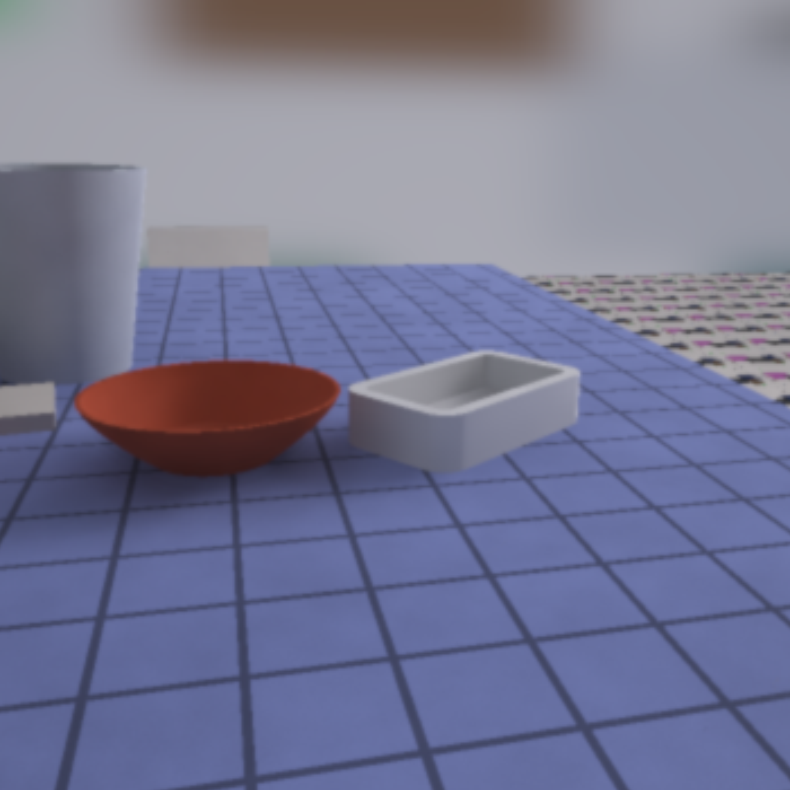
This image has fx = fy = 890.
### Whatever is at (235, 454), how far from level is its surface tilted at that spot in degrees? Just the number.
43

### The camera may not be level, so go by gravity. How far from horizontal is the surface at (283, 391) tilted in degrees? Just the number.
47

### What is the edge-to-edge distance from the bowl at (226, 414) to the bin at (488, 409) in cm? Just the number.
0.5

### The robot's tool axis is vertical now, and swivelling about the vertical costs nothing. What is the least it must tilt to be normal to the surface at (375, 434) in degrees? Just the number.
90

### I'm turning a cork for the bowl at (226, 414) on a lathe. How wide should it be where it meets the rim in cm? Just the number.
9.1

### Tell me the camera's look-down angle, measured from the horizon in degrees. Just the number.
16

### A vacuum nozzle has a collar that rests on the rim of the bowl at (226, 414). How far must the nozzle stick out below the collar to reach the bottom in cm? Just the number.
2.1

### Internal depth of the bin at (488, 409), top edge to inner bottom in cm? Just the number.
1.6

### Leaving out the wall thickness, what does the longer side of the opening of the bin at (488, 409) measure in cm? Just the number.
8.2

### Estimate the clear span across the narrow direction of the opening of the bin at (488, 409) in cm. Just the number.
4.4

